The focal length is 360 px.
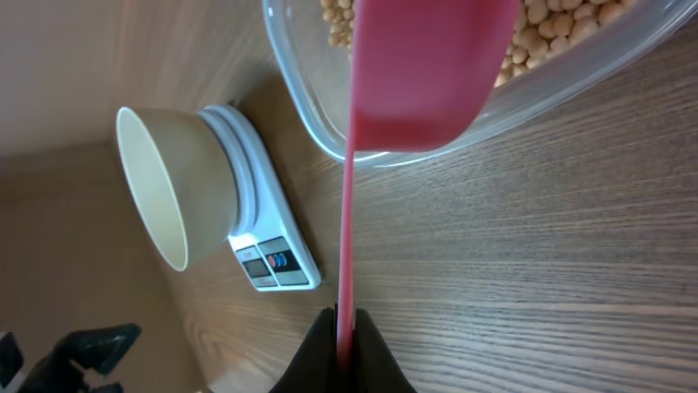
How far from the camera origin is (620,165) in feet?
0.488

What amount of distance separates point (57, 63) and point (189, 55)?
384 millimetres

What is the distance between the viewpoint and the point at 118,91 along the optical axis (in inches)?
29.20

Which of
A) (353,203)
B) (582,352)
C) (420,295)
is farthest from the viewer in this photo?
(353,203)

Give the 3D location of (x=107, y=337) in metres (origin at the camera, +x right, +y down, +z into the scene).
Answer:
(-0.276, 0.165, 0.406)

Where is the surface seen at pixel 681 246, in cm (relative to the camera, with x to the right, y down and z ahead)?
(13.6, 2.0, 14.2)

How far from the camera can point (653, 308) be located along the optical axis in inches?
6.12

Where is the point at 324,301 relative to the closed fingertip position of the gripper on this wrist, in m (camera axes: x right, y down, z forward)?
(-0.022, 0.076, 0.274)

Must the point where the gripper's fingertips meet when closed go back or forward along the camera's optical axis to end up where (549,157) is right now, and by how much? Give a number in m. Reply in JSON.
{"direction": "forward", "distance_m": 0.073}

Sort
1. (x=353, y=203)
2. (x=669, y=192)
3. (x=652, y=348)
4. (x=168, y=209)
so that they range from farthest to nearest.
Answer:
1. (x=168, y=209)
2. (x=353, y=203)
3. (x=652, y=348)
4. (x=669, y=192)

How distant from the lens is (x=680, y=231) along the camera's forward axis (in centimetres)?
14.1

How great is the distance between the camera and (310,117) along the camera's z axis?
0.175 metres

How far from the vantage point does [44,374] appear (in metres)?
0.362

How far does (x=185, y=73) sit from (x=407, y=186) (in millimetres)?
357

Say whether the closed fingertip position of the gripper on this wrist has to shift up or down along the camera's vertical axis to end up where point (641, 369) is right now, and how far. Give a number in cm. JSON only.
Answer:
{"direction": "down", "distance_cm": 4.8}

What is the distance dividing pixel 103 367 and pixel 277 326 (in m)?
0.207

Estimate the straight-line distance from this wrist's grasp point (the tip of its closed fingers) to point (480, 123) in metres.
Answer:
0.079

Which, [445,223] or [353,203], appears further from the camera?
[353,203]

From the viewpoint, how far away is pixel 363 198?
0.901ft

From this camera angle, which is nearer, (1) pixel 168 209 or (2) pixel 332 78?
(2) pixel 332 78

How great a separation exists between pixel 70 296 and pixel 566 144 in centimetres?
114.0

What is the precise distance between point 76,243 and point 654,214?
3.837 ft

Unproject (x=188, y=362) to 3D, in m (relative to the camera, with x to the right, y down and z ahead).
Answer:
(-0.470, 0.499, 1.049)

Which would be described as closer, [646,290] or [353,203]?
[646,290]

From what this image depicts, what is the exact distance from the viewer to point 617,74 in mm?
140

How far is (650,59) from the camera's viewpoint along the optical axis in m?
0.132

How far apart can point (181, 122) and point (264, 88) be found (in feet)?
0.265
